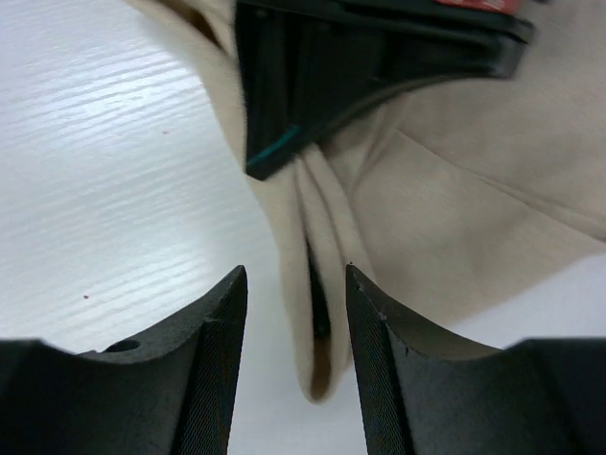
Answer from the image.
Prompt: Okay, the spot at pixel (221, 50) versus the spot at pixel (183, 395): which one's closer to the camera? Tell me briefly.
Response: The closer one is the spot at pixel (183, 395).

Prompt: camera to the spot at pixel (34, 135) distance pls
Tell me briefly.
Response: Close to 18.6 cm.

Prompt: The spot at pixel (185, 172) from the spot at pixel (34, 135), distance? Tell me briefly.
Response: Approximately 7.6 cm.

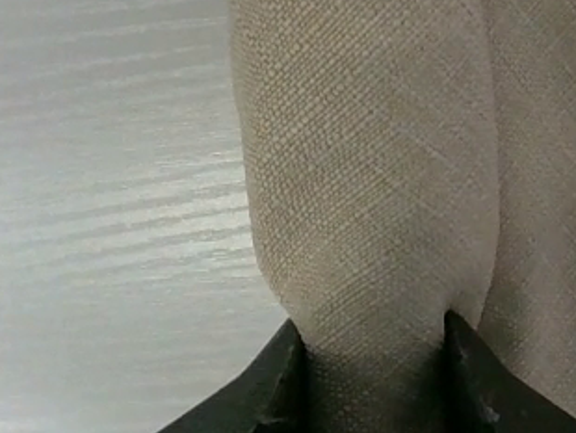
Prompt: camera to the spot at pixel (56, 114) distance pls
Tell me briefly.
Response: Close to 16.1 cm.

Prompt: The spot at pixel (562, 326) from the spot at pixel (459, 144), distance? Tell me briefly.
Response: Approximately 4.7 cm.

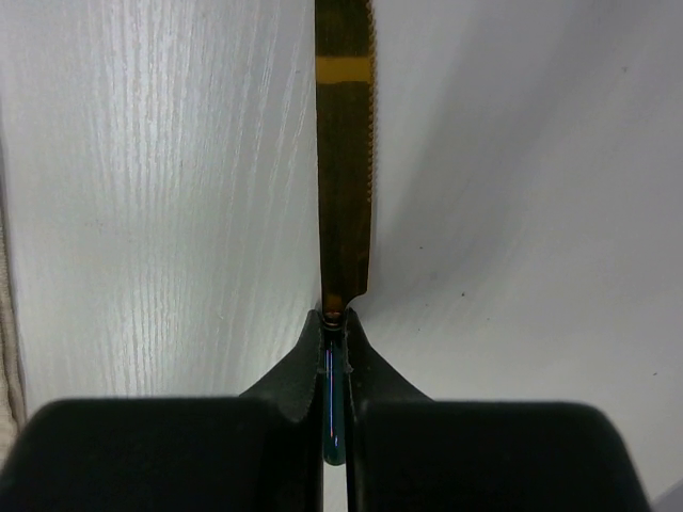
Prompt: camera to the spot at pixel (350, 248) distance pls
Tell me briefly.
Response: Close to 13.5 cm.

Prompt: The spot at pixel (267, 285) from the spot at pixel (350, 248), distance? Tell me briefly.
Response: Approximately 3.5 cm.

